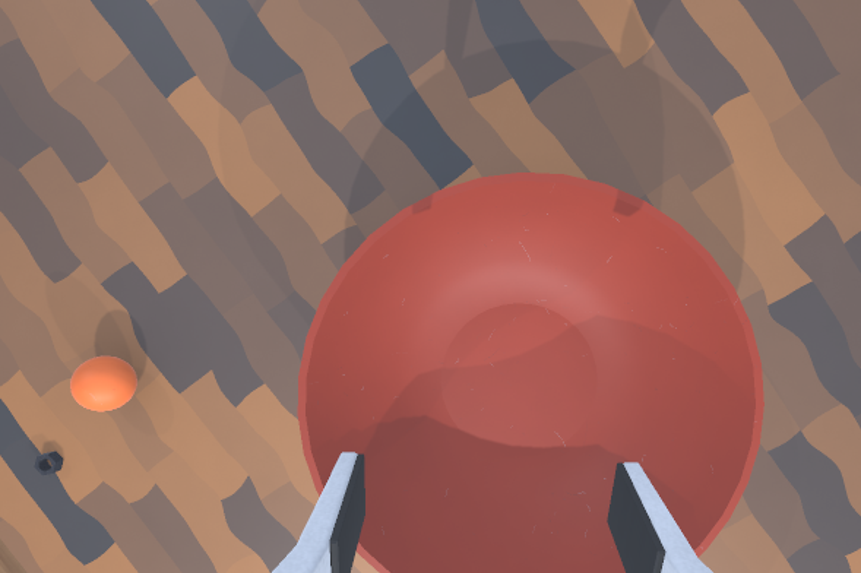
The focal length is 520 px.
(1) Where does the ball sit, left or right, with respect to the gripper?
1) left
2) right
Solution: 1
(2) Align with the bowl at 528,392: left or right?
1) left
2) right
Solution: 2
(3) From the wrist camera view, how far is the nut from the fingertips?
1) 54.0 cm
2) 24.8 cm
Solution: 2
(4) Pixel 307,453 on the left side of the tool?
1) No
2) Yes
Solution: 2
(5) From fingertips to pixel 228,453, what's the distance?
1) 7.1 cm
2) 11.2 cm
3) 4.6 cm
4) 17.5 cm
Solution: 4
